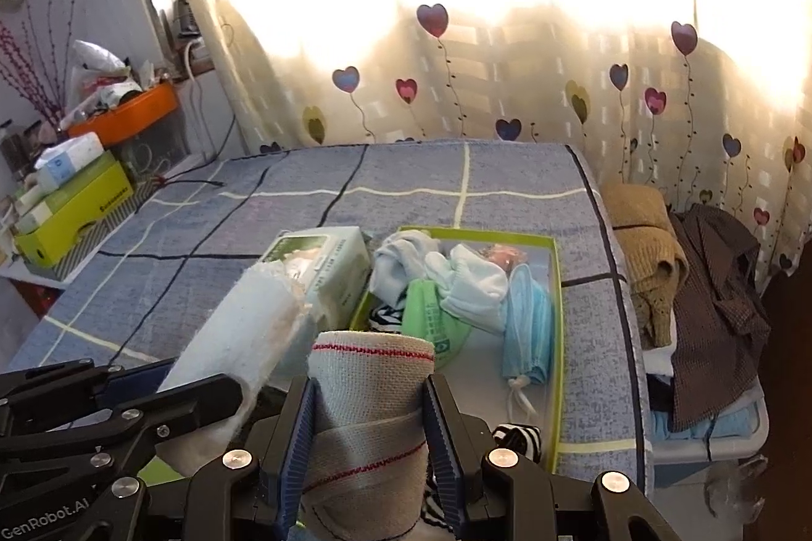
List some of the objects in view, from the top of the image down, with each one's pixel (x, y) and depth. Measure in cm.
- orange plastic container: [113, 127], 63.5 cm
- tissue box: [91, 196], 63.3 cm
- white sock: [399, 260], 29.1 cm
- tissue box: [332, 264], 29.7 cm
- brown folded sweater: [657, 265], 38.0 cm
- white sock: [472, 289], 25.1 cm
- green packet: [424, 317], 26.9 cm
- black white striped cloth: [384, 318], 28.9 cm
- blue face mask: [527, 348], 24.2 cm
- dark brown garment: [661, 393], 45.7 cm
- green shallow box: [474, 394], 25.5 cm
- black white striped cloth: [526, 440], 17.8 cm

